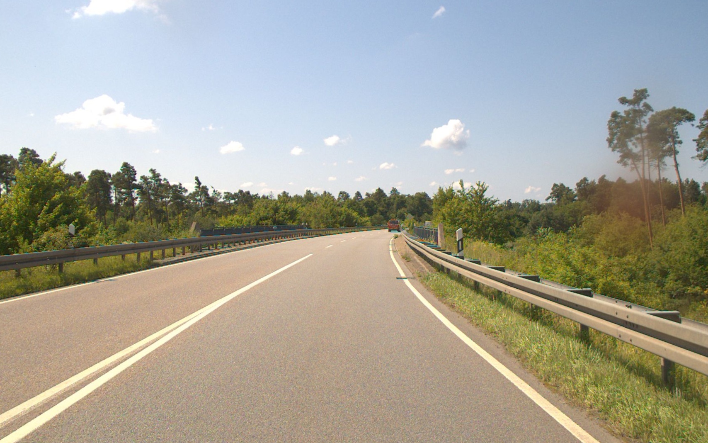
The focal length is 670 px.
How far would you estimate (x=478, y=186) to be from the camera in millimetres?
70816

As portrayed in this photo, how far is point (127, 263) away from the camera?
66.4 ft

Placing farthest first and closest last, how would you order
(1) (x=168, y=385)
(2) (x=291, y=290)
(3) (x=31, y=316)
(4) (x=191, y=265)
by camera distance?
(4) (x=191, y=265) > (2) (x=291, y=290) > (3) (x=31, y=316) > (1) (x=168, y=385)

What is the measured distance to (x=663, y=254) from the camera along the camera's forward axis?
216 ft

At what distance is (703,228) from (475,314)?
69.6 meters

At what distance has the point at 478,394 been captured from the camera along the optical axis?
604 centimetres

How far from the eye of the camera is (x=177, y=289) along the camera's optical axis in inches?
586

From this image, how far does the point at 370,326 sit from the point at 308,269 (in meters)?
11.5

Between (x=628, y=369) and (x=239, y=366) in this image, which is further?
(x=239, y=366)

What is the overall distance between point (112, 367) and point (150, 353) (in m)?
0.63

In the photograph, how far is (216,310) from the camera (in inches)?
448

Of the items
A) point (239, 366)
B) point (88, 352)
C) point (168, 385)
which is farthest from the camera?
point (88, 352)

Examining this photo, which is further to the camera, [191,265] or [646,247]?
[646,247]

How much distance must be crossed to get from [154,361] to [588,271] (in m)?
12.0

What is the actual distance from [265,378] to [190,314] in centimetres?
470

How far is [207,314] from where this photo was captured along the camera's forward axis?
35.5ft

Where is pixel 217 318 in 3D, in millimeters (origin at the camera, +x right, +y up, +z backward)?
(-2120, -1437, -10387)

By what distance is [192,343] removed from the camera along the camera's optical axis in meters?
8.37

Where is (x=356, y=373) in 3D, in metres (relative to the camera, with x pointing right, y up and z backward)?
(0.03, -1.47, -6.78)

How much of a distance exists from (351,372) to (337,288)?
340 inches

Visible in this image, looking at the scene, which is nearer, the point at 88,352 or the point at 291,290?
the point at 88,352

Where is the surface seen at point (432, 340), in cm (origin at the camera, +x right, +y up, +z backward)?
(101, -147, -868)

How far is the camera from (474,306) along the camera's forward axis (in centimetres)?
1129
